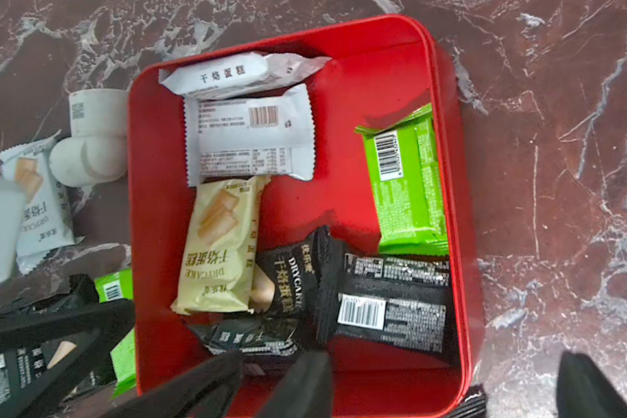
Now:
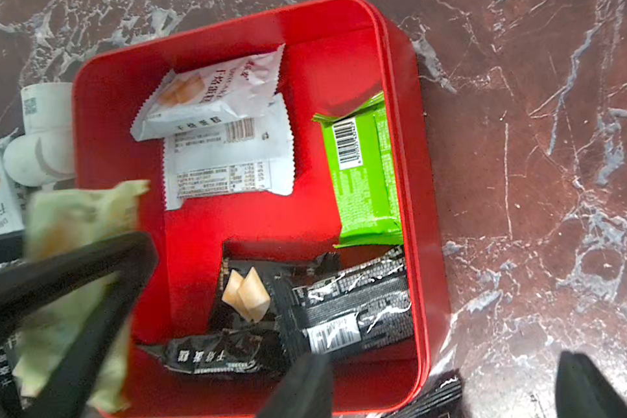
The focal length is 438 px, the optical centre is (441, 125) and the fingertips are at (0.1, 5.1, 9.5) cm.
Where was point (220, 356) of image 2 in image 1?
[259, 338]
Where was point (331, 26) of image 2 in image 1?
[375, 42]
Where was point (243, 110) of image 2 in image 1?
[286, 121]
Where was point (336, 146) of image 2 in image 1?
[377, 157]
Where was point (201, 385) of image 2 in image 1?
[234, 380]
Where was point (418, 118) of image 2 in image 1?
[459, 135]
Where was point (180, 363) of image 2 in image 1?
[222, 342]
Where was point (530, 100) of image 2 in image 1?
[560, 124]
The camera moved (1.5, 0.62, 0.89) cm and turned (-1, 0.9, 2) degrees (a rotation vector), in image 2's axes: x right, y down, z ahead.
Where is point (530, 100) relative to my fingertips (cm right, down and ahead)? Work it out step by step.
Same point in image 1: (560, 124)
Lens distortion: small
Without the rotation = (560, 124) rotated by (1, -0.9, -2) degrees = (552, 112)
Disparity in x = 552 − 530 = 22 px
Pixels from centre = 552 − 441 = 111 px
Depth = (focal length × move right − pixels from centre × move ahead) ÷ disparity = (438 × 1.5 − 111 × 0.89) ÷ 22 = (657 − 98.79) ÷ 22 = 558.21 ÷ 22 = 25.4 cm
Right of the camera = (x − centre x) × depth ÷ focal length = (530 − 441) × 25.4 ÷ 438 = 5.2 cm
Down from the camera = (y − centre y) × depth ÷ focal length = (100 − 125) × 25.4 ÷ 438 = -1.4 cm
Offset = (right, down, depth) − fingertips = (5.2, -1.4, 25.4) − (0.1, 5.1, 9.5) = (5.1, -6.5, 15.9) cm
If I closed now, would that point be between the fingertips? no
